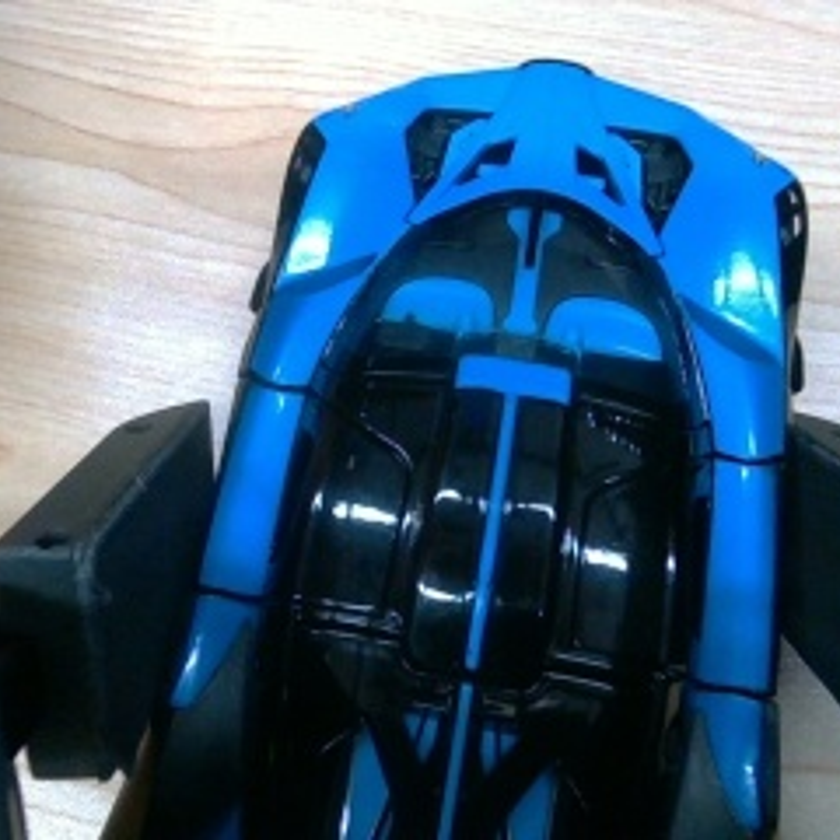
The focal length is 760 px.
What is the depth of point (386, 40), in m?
0.138
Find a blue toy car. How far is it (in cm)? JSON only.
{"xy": [477, 663], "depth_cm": 7.1}
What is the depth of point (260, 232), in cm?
12.4
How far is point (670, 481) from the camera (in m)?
0.077
